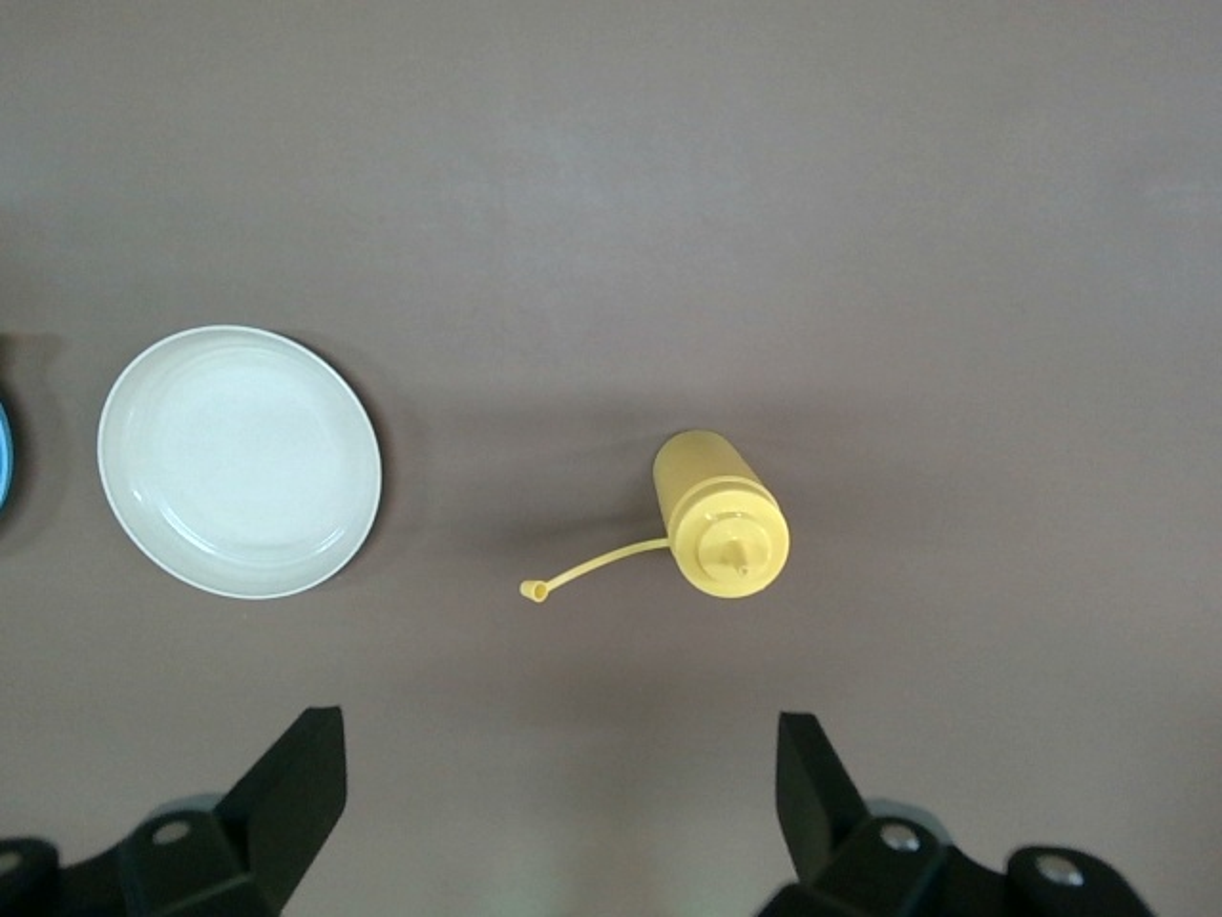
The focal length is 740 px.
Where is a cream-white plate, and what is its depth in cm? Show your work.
Pixel: (239, 463)
Edges: (98, 463), (379, 463)
Size in the image = 379 − 98 = 281 px
Actual size ≈ 19.8 cm
Distance from the camera = focal length × actual size ÷ size in the image = 740 × 19.8 ÷ 281 = 52.1 cm
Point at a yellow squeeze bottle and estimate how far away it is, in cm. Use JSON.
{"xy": [728, 533], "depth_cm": 38.4}
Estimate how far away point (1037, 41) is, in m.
0.487
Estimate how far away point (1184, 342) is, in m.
0.536
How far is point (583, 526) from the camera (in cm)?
55.9
